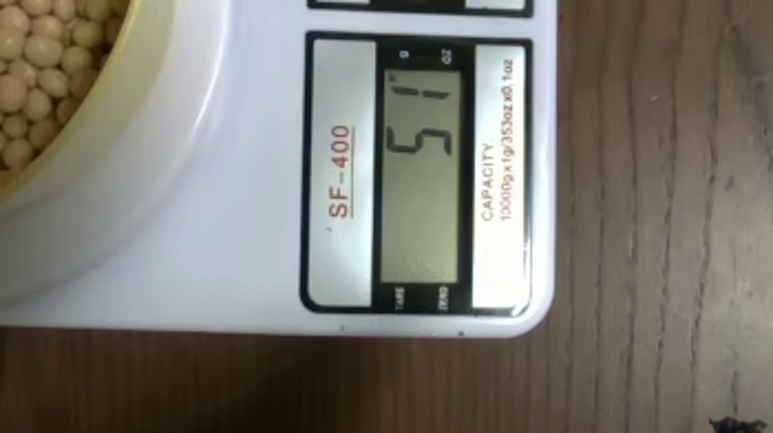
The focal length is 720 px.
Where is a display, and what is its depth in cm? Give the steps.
Pixel: (420, 91)
Edge pixels: (419, 284), (422, 72)
Size in pixels = sqrt((422 - 419)^2 + (284 - 72)^2) = 212 px
True size ≈ 5.2 cm
Depth = focal length * true size / size in pixels = 720 * 5.2 / 212 = 17.7 cm
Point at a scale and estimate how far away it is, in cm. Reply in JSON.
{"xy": [316, 195], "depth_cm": 17.4}
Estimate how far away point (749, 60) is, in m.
0.189
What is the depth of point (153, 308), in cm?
17.4
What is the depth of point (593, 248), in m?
0.189
